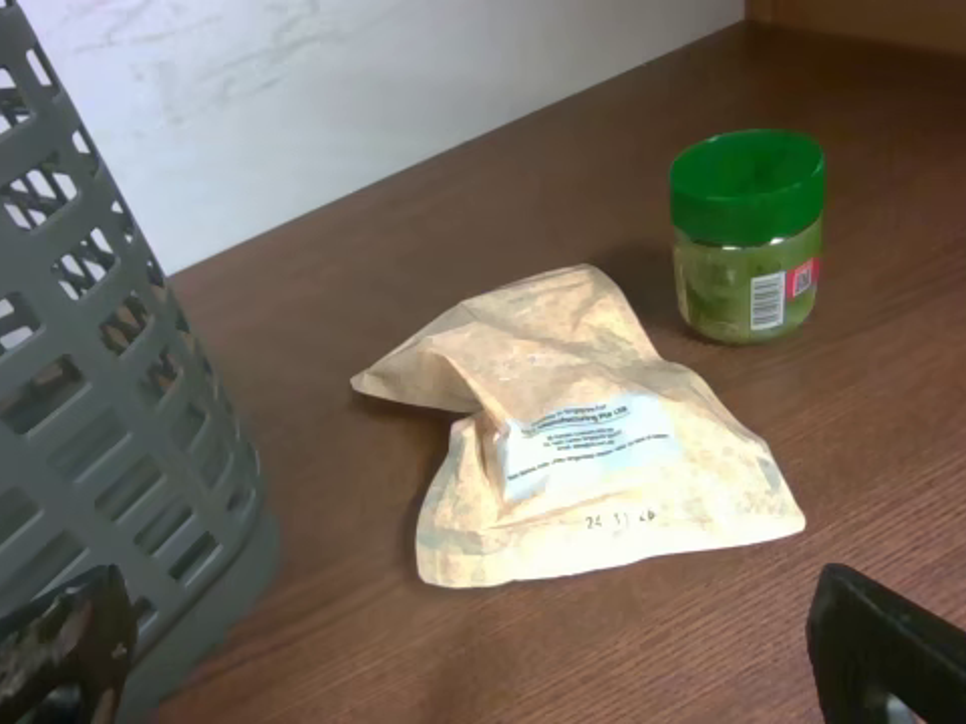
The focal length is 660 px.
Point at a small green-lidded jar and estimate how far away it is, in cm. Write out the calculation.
Location: (747, 177)
Edges: (747, 131), (747, 342)
Size in pixels = 342 - 131 = 211 px
True size ~ 10.1 cm
Distance from the camera = focal length * true size / size in pixels = 660 * 10.1 / 211 = 31.6 cm
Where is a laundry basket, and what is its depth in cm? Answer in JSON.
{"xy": [45, 451], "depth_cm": 19.5}
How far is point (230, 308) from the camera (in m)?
0.509
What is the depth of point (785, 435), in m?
0.282
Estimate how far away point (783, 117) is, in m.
0.497
